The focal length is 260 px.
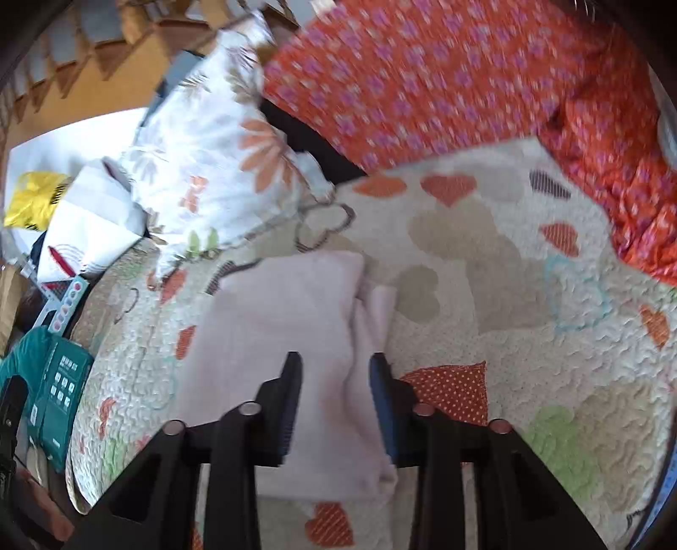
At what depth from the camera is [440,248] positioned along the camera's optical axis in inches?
11.07

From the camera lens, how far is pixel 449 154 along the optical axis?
1.329 feet

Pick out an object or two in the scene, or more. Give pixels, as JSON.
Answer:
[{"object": "pale pink folded cloth", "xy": [292, 347]}]

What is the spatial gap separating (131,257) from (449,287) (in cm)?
85.1

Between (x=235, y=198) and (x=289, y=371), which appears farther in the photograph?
(x=235, y=198)

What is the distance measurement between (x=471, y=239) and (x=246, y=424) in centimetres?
29.3

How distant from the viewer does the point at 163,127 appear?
0.36m

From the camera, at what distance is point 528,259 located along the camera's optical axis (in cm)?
22.7

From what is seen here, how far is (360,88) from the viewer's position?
1.149 feet

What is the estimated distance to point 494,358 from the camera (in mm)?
188

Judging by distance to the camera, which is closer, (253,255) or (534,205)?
(534,205)

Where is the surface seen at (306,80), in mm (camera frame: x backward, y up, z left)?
(-344, 371, 49)

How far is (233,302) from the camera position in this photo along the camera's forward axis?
0.29 m

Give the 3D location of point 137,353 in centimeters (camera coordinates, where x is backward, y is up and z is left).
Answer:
(-37.6, -11.7, 36.9)

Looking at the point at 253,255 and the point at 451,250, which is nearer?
the point at 451,250

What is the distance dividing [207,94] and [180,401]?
0.48 metres

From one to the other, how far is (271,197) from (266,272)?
172 millimetres

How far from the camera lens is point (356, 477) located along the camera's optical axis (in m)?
0.13
